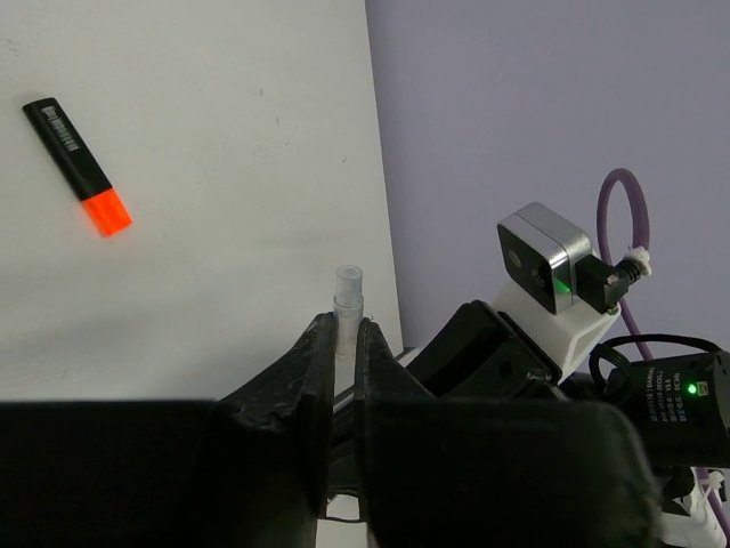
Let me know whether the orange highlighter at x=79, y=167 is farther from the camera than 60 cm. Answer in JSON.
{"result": false}
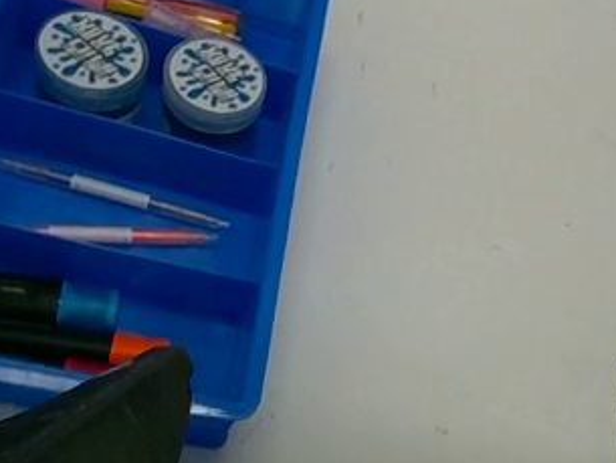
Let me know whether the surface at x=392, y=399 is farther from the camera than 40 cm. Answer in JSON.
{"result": true}
